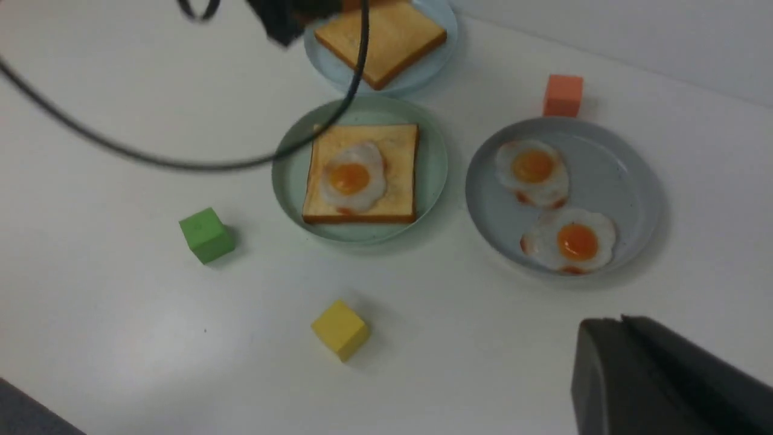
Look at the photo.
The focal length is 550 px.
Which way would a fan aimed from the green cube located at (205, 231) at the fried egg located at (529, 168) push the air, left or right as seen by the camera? right
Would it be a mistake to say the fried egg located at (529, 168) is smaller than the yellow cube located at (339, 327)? yes
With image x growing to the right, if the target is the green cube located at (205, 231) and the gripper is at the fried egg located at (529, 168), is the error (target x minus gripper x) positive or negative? negative
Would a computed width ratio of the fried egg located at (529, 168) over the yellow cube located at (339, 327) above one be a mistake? no
